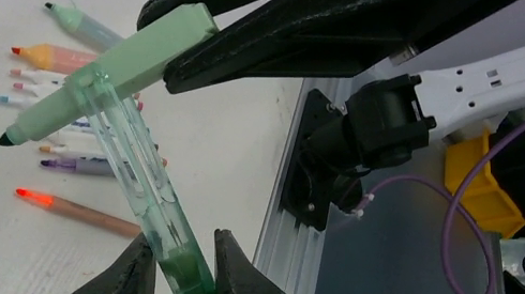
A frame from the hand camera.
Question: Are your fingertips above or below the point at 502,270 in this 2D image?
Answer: The fingertips appear above the point at 502,270 in the 2D image.

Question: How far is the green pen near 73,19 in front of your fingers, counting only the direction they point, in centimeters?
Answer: Estimated 25.9 centimeters.

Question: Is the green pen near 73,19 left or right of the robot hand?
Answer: Left, no doubt.

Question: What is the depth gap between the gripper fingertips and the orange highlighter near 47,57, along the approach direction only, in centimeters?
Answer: It's 21.0 centimeters.

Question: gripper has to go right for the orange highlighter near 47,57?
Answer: No.

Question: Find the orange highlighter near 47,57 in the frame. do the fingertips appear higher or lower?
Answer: The fingertips are lower in the frame.

